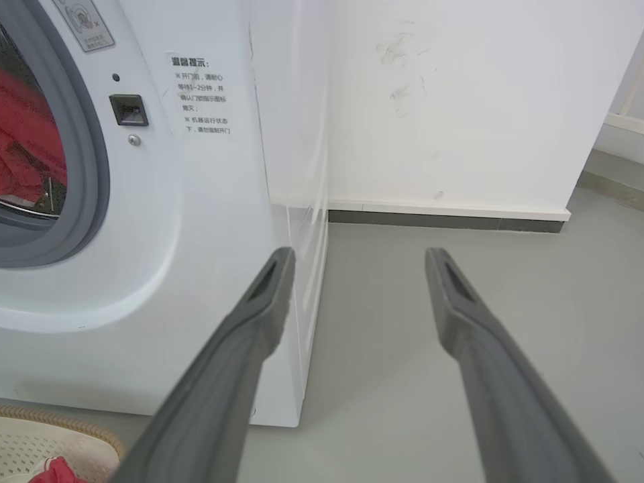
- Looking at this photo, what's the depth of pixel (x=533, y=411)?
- 57 mm
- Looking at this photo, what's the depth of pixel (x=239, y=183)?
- 256 mm
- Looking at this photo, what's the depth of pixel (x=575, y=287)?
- 738 mm
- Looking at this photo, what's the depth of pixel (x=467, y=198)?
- 901 mm
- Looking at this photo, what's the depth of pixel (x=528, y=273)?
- 791 mm
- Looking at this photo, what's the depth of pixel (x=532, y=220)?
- 904 mm
